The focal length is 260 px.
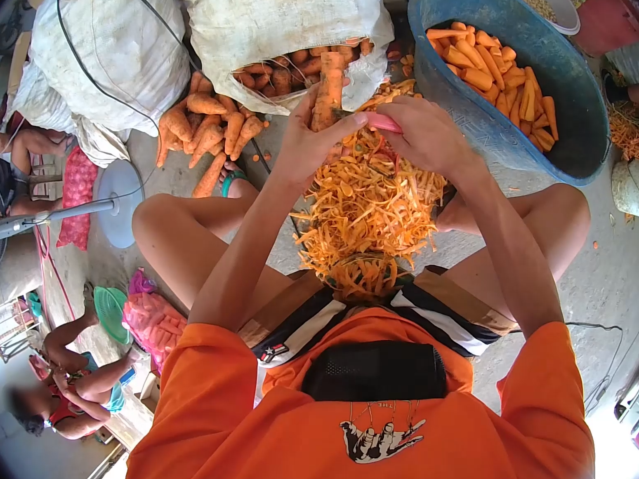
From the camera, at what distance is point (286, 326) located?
1.284 feet

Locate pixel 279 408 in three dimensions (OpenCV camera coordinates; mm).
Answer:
(-46, 187, 234)

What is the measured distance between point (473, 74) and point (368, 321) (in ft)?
2.475

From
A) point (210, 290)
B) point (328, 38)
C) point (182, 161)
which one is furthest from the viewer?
point (182, 161)

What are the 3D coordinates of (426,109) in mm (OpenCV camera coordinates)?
(131, -161, 267)

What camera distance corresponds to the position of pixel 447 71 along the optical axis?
1.318 ft

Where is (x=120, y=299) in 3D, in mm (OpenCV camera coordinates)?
(-1004, 300, 966)

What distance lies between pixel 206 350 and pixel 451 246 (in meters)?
0.751

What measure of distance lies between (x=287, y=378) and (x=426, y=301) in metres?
0.271

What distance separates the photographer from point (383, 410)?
0.221 m

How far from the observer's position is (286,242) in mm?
831

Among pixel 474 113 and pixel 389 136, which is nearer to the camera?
pixel 389 136

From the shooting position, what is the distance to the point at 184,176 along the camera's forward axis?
85.6 centimetres

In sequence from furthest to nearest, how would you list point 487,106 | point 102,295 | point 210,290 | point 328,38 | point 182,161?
point 102,295 → point 182,161 → point 328,38 → point 487,106 → point 210,290

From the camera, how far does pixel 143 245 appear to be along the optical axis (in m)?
0.328

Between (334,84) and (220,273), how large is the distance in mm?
275

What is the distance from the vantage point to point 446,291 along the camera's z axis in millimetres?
383

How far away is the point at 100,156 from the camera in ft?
2.602

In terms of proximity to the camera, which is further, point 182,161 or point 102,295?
point 102,295

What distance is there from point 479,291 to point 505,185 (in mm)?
600

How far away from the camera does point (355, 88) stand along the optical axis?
24.85 inches

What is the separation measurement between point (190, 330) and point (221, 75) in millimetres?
622
